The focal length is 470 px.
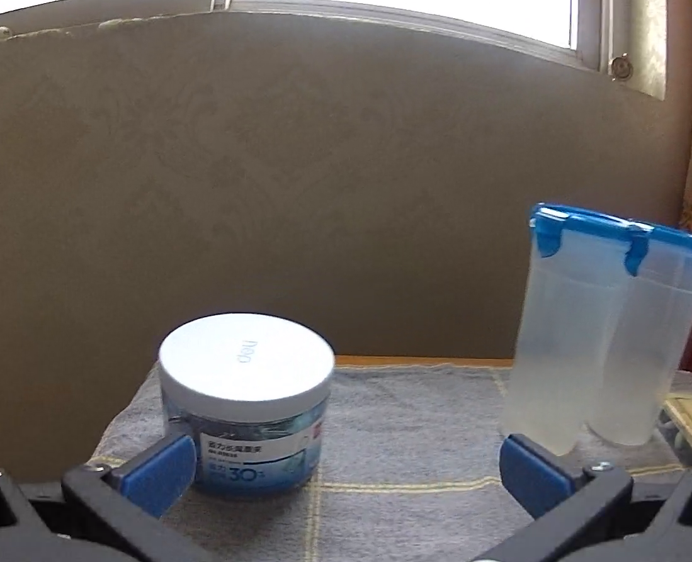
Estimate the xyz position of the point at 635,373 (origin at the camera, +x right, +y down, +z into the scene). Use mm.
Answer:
(213, 63, 293)

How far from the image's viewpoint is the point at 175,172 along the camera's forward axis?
572mm

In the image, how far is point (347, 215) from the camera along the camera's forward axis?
60.8 cm

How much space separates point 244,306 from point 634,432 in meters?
0.493

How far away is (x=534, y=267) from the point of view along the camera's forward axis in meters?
0.276

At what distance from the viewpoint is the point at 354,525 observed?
0.225 meters

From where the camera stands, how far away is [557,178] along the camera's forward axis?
2.026ft

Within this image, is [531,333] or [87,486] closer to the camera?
[87,486]

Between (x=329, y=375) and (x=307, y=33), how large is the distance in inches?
18.62

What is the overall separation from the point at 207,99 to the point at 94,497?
56.5cm

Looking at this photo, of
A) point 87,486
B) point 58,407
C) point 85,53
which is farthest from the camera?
point 58,407

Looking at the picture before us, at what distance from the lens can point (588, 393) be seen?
0.282 m

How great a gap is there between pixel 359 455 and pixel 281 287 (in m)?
0.366

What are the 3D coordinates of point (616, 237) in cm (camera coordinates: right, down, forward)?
(15.4, -2.8, 23.5)

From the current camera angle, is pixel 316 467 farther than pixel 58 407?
No

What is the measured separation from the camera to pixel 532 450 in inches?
4.63

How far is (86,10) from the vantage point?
22.32 inches
